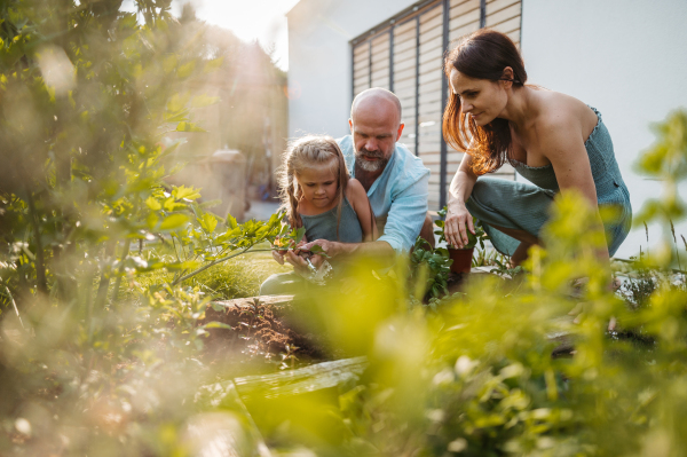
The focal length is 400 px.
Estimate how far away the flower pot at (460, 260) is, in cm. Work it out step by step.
Endpoints: (460, 248), (460, 274)
Physical size: about 15.2 cm
Size in pixels = 274 - 248 = 26 px
Distance = focal length * physical size / size in pixels = 400 * 15.2 / 26 = 233.8 cm
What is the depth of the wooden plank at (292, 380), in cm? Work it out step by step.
Endpoints: (236, 390), (365, 366)
Physical size: about 30.9 cm
Size in pixels = sqrt((365 - 236)^2 + (390 - 366)^2) = 131 px
Distance = focal length * physical size / size in pixels = 400 * 30.9 / 131 = 94.4 cm
